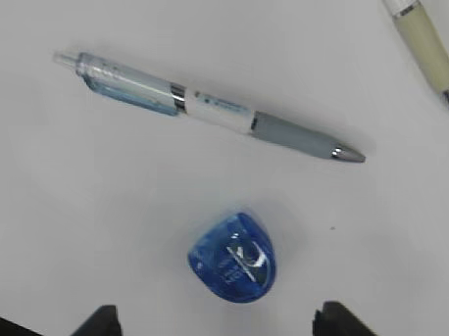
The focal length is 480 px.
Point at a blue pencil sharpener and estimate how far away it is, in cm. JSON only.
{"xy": [233, 256], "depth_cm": 23.0}
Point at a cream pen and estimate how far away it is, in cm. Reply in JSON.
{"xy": [426, 44], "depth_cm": 20.7}
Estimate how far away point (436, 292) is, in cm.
24.8
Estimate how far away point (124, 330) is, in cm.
26.4
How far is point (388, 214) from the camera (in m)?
0.24
